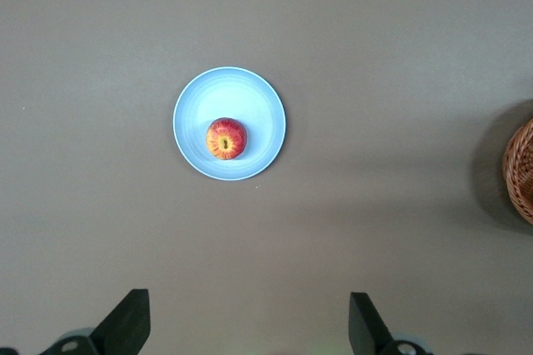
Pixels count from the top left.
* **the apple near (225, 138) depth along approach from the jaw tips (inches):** 16.1
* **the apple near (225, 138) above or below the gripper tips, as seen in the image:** above
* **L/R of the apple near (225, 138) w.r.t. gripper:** left
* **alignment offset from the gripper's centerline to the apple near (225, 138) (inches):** left 2.6, up 4.0
